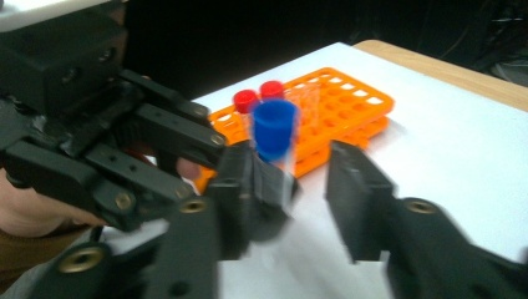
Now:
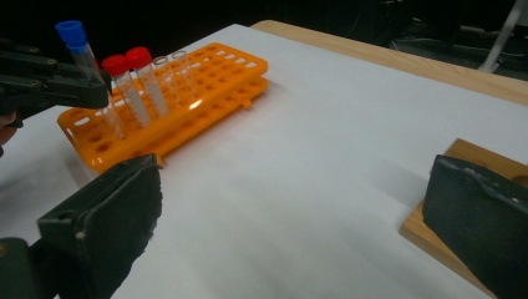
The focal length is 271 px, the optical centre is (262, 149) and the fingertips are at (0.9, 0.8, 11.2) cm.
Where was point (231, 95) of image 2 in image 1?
[349, 133]
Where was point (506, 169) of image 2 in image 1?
out of view
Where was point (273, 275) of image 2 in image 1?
out of view
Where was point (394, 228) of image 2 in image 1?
out of view
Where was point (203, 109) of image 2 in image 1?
[319, 147]
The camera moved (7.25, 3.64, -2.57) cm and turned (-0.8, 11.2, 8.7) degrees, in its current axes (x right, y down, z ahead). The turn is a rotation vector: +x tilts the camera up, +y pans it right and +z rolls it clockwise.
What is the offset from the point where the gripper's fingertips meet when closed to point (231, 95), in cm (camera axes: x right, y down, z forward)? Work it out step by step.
In image 1: (349, 133)
Lens distortion: small
With the camera's turn undone = (349, 133) rotated by (0.8, -11.2, -8.7) degrees = (290, 121)
Disparity in x = 290 - 231 = 59 px
Pixels from centre = 290 - 262 = 28 px
Depth = (focal length * move right - pixels from centre * move ahead) / disparity = (271 * 7.25 - 28 * (-2.57)) / 59 = (1964.75 - (-71.96)) / 59 = 2036.71 / 59 = 34.5 cm
Right of the camera ~ -4.1 cm
Down from the camera ~ -7.0 cm
Offset = (right, down, depth) - fingertips = (-4.1, -7.0, 34.5) - (0.9, 0.8, 11.2) = (-5.0, -7.8, 23.3) cm
Between the fingers? no
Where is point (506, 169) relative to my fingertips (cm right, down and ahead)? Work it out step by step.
In image 1: out of view, so can't triangulate
Depth by eye ~ 15.5 cm
Right of the camera ~ 14.1 cm
Down from the camera ~ 1.1 cm
Offset = (right, down, depth) - fingertips = (14.1, 1.1, 15.5) - (0.9, 0.8, 11.2) = (13.2, 0.3, 4.3) cm
Between the fingers? no
